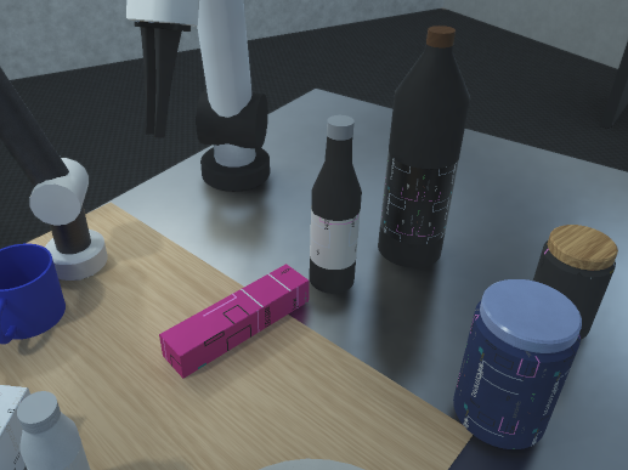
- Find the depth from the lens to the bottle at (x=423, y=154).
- 70.4 cm
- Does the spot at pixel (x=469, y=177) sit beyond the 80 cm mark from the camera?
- yes
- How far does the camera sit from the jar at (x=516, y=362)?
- 51.5 cm
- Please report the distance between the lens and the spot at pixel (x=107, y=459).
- 55.2 cm
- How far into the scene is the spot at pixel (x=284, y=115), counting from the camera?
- 119.3 cm
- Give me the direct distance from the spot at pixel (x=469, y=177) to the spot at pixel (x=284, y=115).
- 40.3 cm
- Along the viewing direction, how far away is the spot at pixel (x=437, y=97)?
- 66.6 cm
